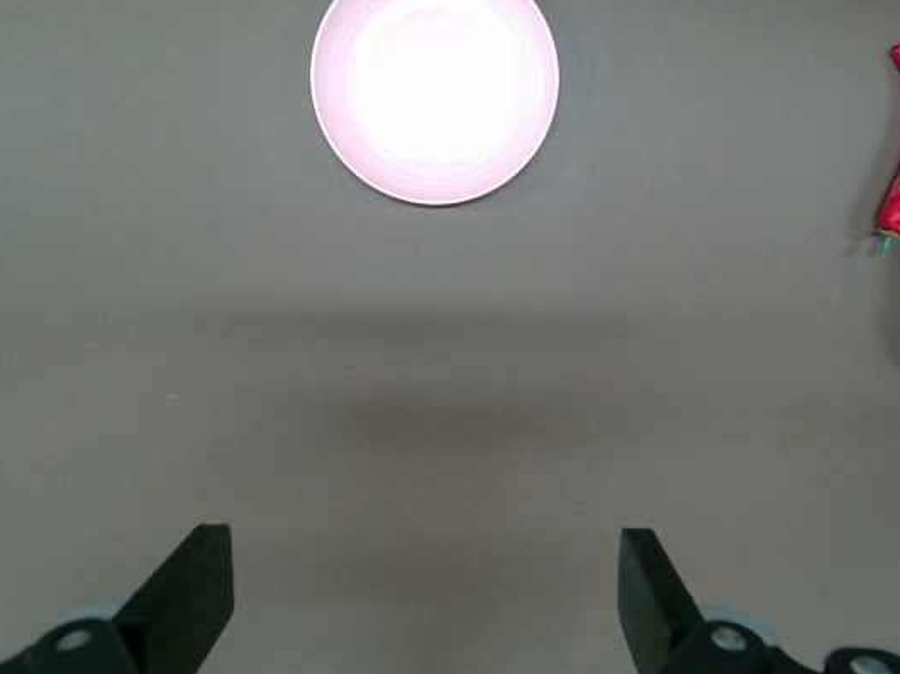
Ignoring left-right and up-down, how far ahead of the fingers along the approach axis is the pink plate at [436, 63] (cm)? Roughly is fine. Counting only the direction the gripper points, the pink plate at [436, 63] is ahead of the jaw tips by 39 cm.
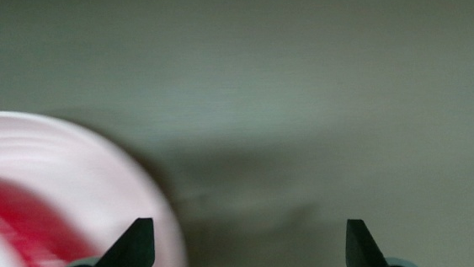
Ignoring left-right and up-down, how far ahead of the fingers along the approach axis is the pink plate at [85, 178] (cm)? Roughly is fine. Counting only the direction the gripper points, the pink plate at [85, 178] is ahead of the jaw tips by 3 cm.
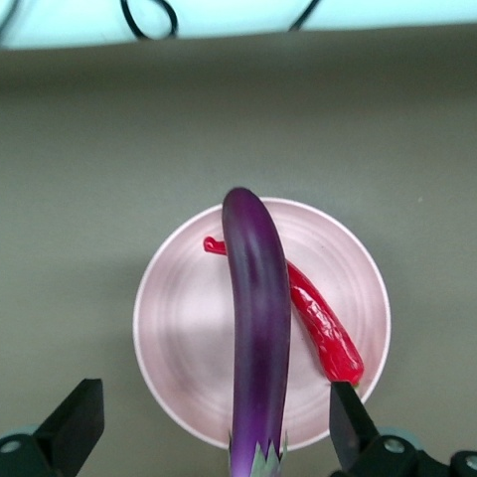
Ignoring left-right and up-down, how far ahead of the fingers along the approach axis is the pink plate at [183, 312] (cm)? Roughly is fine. Counting only the direction the gripper points, the pink plate at [183, 312] is ahead of the jaw tips by 15 cm.
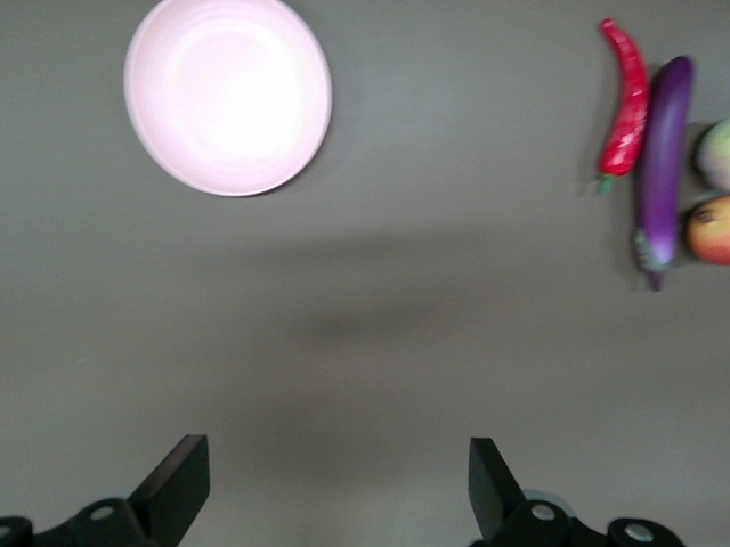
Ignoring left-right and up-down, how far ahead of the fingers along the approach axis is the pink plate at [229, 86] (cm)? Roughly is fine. Counting only the direction the gripper points, the pink plate at [229, 86] is ahead of the jaw tips by 31 cm.
